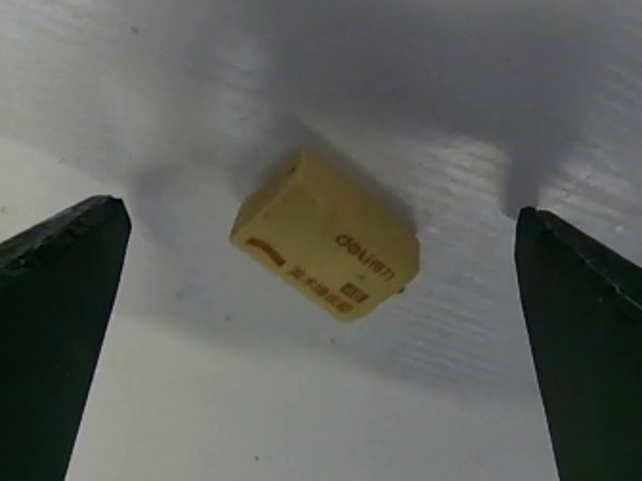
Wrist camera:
Please tell me how long the small blocky eraser at (314,226) is.
A) 7.0 centimetres B) 3.5 centimetres
B
I need the width of the small blocky eraser at (314,226).
A) 4.6 centimetres B) 2.5 centimetres C) 16.4 centimetres D) 8.7 centimetres
B
What's the z-distance of the small blocky eraser at (314,226) from the camera?
A) 14.4 centimetres B) 9.6 centimetres
A
